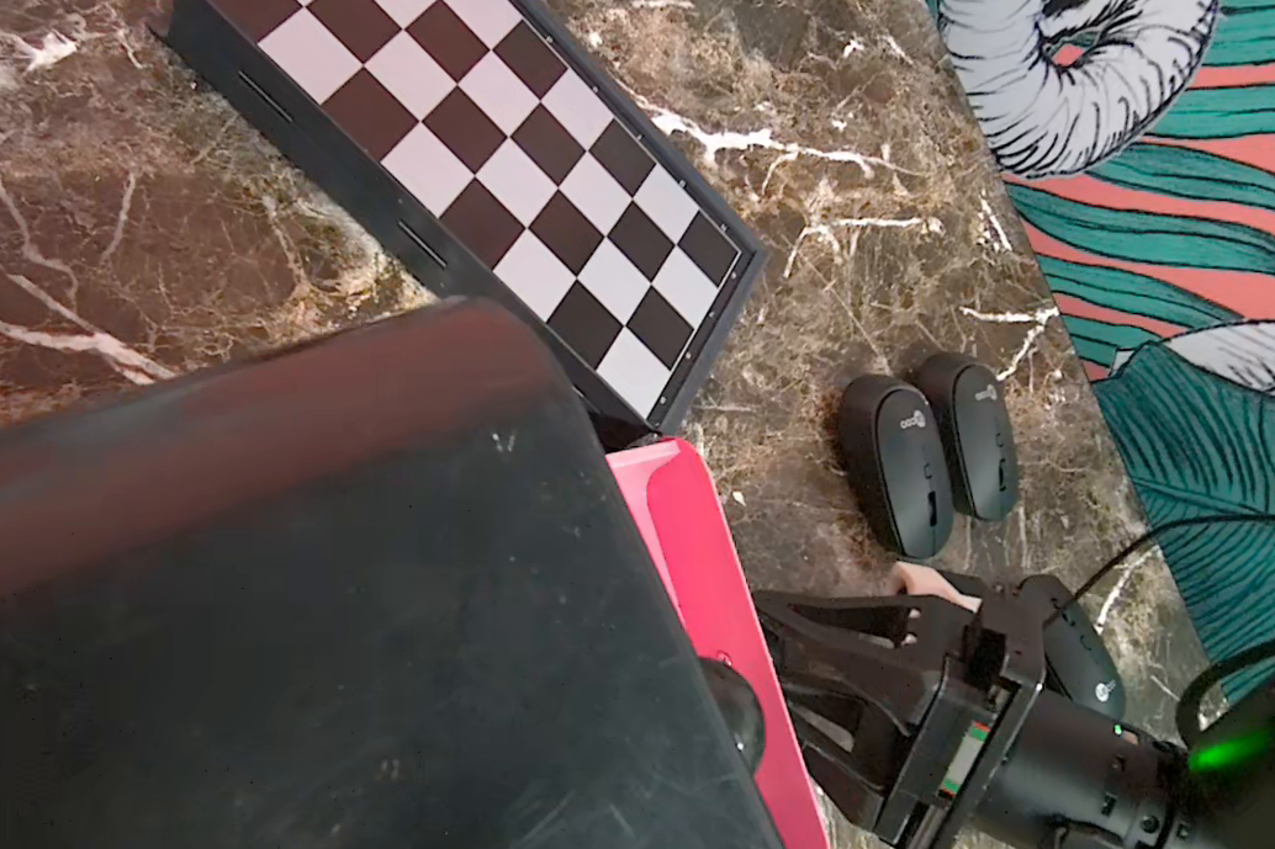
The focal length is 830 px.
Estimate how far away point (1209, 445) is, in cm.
62.4
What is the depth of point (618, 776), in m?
0.13
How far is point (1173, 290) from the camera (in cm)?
61.3
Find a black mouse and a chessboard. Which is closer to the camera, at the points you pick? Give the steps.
Black mouse: pixel (892, 449), depth ≈ 42.4 cm
Chessboard: pixel (414, 53), depth ≈ 32.8 cm
Depths: 32.8 < 42.4
Answer: chessboard
